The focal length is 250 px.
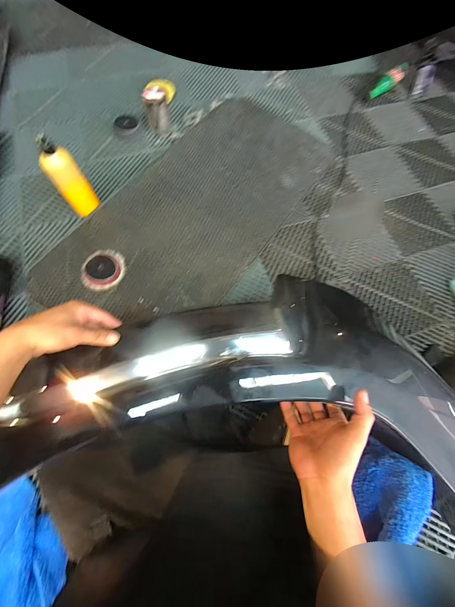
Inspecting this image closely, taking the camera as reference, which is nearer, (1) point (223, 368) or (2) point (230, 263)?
(1) point (223, 368)

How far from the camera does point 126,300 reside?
60.7 cm

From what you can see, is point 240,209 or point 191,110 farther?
point 191,110

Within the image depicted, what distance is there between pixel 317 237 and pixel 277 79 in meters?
0.680

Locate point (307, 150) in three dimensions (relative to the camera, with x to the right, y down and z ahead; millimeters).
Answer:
(254, -483, 776)

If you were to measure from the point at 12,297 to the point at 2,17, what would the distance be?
1108 millimetres

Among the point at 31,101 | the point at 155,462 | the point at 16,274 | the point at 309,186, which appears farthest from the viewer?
the point at 31,101

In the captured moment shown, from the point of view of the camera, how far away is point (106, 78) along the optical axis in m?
0.880

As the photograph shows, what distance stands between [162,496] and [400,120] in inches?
51.00

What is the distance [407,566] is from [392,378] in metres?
0.720

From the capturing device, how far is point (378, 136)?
849 mm

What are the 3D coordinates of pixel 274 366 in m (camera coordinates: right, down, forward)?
(0.066, 0.090, 0.350)

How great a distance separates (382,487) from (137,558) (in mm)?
335

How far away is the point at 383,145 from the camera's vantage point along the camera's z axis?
832 millimetres

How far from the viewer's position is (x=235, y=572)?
314 millimetres

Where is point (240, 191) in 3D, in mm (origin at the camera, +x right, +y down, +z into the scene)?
(37, -329, 723)

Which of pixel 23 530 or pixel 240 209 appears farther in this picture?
pixel 240 209

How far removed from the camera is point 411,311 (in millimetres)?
631

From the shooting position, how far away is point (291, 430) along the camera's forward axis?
0.374 meters

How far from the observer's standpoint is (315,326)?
0.392 m

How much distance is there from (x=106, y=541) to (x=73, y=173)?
0.713m

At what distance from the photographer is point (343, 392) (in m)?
0.353

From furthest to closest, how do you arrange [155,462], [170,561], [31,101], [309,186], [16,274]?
[31,101]
[309,186]
[16,274]
[155,462]
[170,561]
